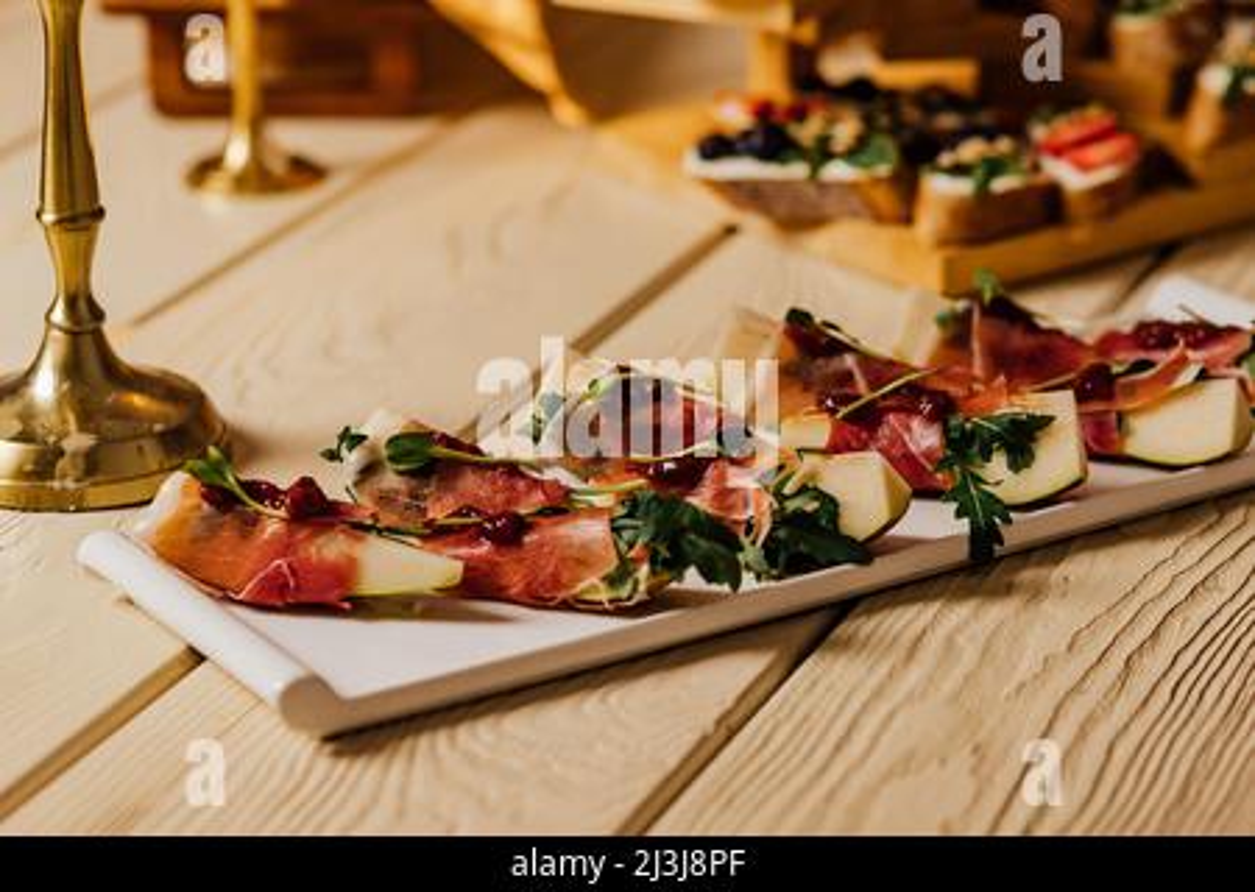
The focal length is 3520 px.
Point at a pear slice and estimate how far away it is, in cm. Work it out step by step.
Location: (857, 489)
Edge pixels: (801, 461), (902, 514)
Size in the image = √((902 − 801)² + (514 − 461)²) = 114 px
Actual size ≈ 4.2 cm
Distance = focal length × actual size / size in the image = 3520 × 4.2 / 114 = 129.7 cm
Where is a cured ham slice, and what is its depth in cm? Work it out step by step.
Location: (283, 553)
Edge pixels: (138, 525), (455, 583)
Size in the image = √((455 − 138)² + (583 − 525)²) = 322 px
Actual size ≈ 11.8 cm
Distance = focal length × actual size / size in the image = 3520 × 11.8 / 322 = 129.0 cm
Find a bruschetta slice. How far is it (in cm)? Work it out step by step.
Location: (807, 165)
Edge pixels: (687, 154), (910, 179)
Size in the image = √((910 − 687)² + (179 − 154)²) = 224 px
Actual size ≈ 10.9 cm
Distance = focal length × actual size / size in the image = 3520 × 10.9 / 224 = 171.3 cm
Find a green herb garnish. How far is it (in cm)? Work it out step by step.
Location: (971, 464)
Edge pixels: (971, 558), (1002, 413)
Size in the image = √((1002 − 971)² + (558 − 413)²) = 148 px
Actual size ≈ 5.7 cm
Distance = focal length × actual size / size in the image = 3520 × 5.7 / 148 = 135.6 cm
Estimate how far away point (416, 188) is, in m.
1.808
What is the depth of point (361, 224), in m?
1.750
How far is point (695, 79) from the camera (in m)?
1.998
